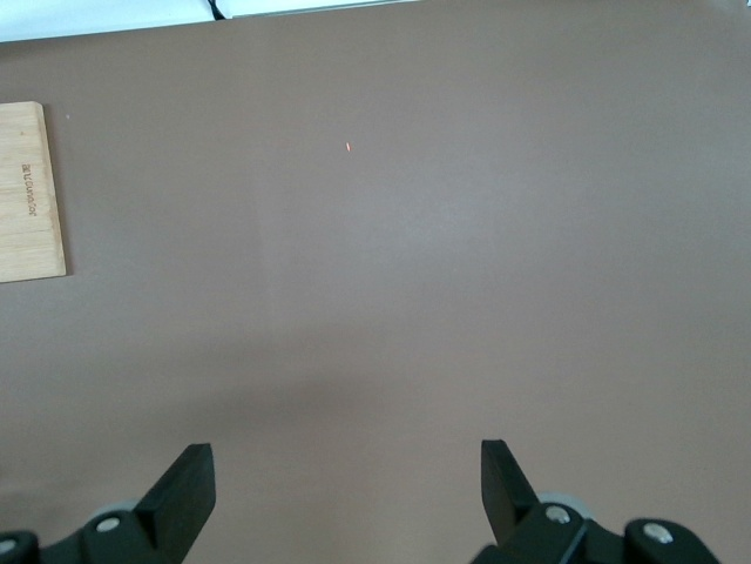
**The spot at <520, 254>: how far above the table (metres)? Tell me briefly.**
Its height is 0.000 metres.

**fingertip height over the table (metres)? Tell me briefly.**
The drop is 0.485 metres.

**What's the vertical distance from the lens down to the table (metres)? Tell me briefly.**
It's 0.647 metres up.

